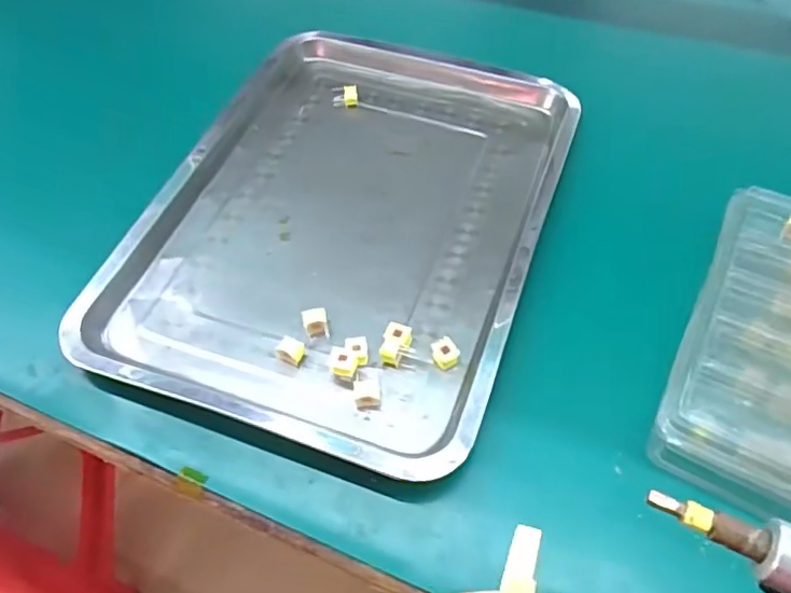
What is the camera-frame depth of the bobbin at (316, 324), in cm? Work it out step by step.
Opposite edges: (313, 308), (317, 337)
Actual span across the line of sight ≈ 2.1 cm
Apparent span = √((317 - 313)² + (337 - 308)²) = 29 px
Focal length ≈ 610 px
Depth = focal length × actual span / apparent span = 610 × 2.1 / 29 = 44.2 cm
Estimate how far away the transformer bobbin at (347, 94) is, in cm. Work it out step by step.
Opposite edges: (332, 100), (358, 100)
Actual span across the line of sight ≈ 2.4 cm
Apparent span = 358 - 332 = 26 px
Depth = focal length × actual span / apparent span = 610 × 2.4 / 26 = 56.3 cm
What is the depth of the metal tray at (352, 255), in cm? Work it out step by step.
Opposite edges: (71, 303), (477, 437)
Actual span across the line of sight ≈ 34.0 cm
Apparent span = √((477 - 71)² + (437 - 303)²) = 428 px
Depth = focal length × actual span / apparent span = 610 × 34.0 / 428 = 48.5 cm
